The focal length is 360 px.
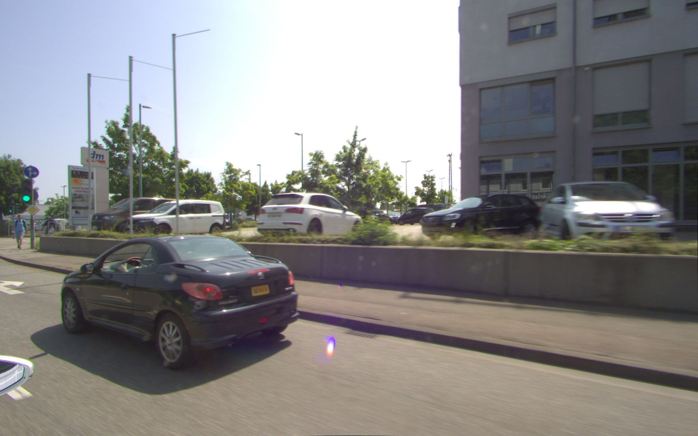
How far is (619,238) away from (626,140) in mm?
10960

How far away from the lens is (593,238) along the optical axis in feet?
21.2

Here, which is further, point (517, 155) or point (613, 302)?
point (517, 155)

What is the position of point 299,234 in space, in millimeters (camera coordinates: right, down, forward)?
(-1465, 285, 10439)

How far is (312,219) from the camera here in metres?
10.9

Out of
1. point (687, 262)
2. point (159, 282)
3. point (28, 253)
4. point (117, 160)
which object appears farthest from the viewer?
point (117, 160)

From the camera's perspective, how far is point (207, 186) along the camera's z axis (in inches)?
2143

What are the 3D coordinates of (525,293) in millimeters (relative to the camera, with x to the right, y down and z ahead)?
(3172, 1189, 6434)

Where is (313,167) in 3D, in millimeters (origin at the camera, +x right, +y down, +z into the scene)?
(-2579, -3930, 25463)

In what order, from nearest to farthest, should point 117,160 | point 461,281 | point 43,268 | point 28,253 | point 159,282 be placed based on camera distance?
point 159,282 < point 461,281 < point 43,268 < point 28,253 < point 117,160

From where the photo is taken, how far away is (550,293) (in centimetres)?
623

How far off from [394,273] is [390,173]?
29.8m

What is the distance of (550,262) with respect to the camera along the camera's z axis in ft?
20.6

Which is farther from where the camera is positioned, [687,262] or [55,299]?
[55,299]

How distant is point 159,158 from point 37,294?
71.9 feet

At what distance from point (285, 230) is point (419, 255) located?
14.4 ft

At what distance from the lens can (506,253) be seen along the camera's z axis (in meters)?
6.66

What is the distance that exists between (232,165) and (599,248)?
34283mm

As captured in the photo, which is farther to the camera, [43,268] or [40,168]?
[40,168]

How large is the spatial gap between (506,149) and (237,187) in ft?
84.7

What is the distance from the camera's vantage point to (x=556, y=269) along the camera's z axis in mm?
6221

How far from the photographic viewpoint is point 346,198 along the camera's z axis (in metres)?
27.5

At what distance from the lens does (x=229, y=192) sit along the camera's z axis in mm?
33801
